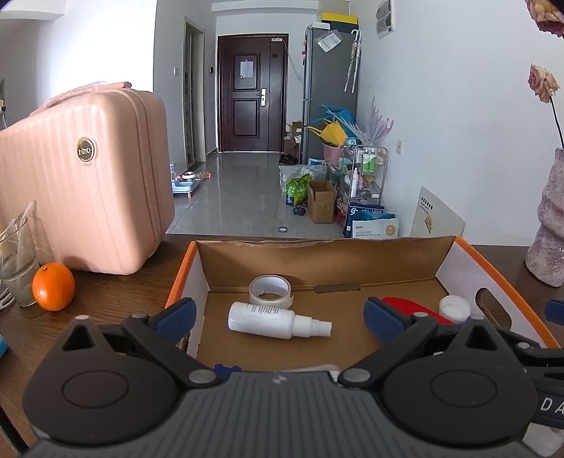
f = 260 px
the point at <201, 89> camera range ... 323.3cm
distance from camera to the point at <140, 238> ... 28.5cm
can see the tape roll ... YES
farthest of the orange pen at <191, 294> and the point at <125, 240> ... Can't see any orange pen
